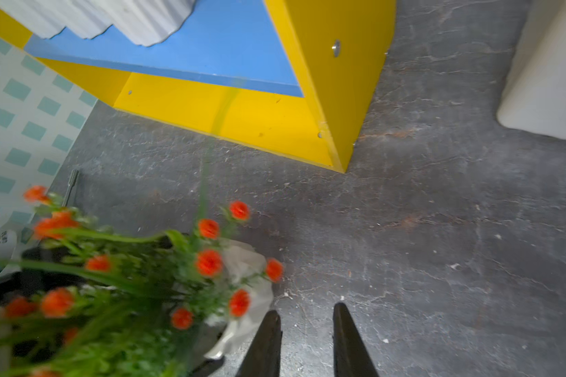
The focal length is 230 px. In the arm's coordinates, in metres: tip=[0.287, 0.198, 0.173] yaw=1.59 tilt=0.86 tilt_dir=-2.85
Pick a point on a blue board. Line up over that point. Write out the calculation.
Blue board: at (223, 48)
Going straight down, the gripper lands at: (350, 305)
Gap right in the image ~ -0.076 m
Gap up in the image ~ 0.196 m
Image right, in the arm's axes = (cos(yaw), sin(yaw)) = (cos(1.59), sin(1.59)) = (-0.019, 1.000)
Image up, in the arm's axes = (-sin(yaw), cos(yaw)) = (-1.000, -0.019)
Move = gap right * image right + gap up * image up = -0.076 * (-0.019, 1.000) + 0.196 * (-1.000, -0.019) = (-0.195, -0.080) m
New position = tip + move = (0.287, 0.198) + (-0.195, -0.080) = (0.092, 0.118) m
Length of the move = sqrt((-0.195)**2 + (-0.080)**2) = 0.211 m
Already lined up (within 0.02 m)? 0.211 >= 0.02, so no
